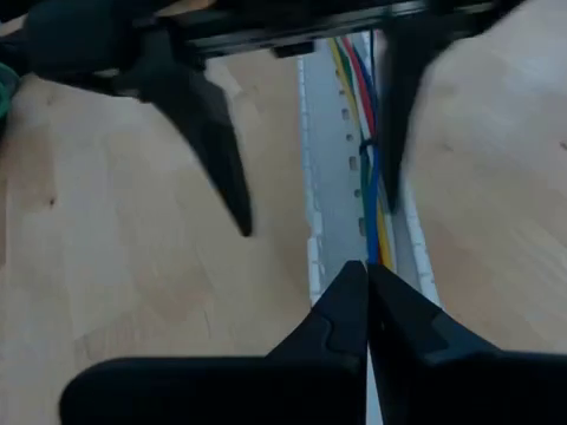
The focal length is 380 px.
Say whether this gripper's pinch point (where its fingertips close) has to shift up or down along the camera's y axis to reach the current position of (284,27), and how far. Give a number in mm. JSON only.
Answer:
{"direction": "up", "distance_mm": 93}

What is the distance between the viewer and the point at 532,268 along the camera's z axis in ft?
0.68

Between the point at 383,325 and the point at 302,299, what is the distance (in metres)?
0.15

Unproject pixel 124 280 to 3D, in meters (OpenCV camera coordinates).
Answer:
(-0.108, 0.047, 0.275)

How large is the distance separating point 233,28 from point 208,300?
0.530 feet

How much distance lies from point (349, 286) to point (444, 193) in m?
0.20

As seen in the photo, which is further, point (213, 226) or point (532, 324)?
point (213, 226)

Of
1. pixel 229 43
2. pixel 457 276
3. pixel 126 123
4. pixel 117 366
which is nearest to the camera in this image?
pixel 117 366

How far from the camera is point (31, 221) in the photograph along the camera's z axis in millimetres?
336

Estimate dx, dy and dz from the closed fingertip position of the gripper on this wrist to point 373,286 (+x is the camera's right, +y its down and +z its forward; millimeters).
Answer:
(-1, -2, -22)

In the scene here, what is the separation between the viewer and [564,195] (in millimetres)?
228

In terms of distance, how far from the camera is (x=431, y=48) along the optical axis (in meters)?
0.15

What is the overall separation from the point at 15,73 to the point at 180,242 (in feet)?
1.10

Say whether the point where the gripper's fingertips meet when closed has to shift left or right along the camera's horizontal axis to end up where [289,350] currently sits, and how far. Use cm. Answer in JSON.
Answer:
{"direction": "left", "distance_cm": 2.1}

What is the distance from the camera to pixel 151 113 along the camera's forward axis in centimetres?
38.8

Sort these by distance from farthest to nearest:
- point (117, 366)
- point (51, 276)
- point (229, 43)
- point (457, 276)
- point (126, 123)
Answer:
1. point (126, 123)
2. point (51, 276)
3. point (457, 276)
4. point (229, 43)
5. point (117, 366)

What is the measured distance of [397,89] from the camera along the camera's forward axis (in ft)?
0.53

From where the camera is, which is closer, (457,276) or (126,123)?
(457,276)

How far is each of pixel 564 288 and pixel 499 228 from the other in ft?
0.16

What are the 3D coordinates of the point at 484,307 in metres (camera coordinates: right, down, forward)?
(0.112, 0.053, 0.202)

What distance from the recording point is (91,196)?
0.34 metres

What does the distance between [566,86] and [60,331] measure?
1.345ft

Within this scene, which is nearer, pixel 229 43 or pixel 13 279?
pixel 229 43

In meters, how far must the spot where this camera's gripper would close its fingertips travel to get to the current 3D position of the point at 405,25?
0.11

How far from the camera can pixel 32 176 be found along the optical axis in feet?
1.22

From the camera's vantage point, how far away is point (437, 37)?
152 millimetres

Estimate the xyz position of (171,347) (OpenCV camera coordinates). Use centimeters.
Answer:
(-6.6, 8.1, 23.6)
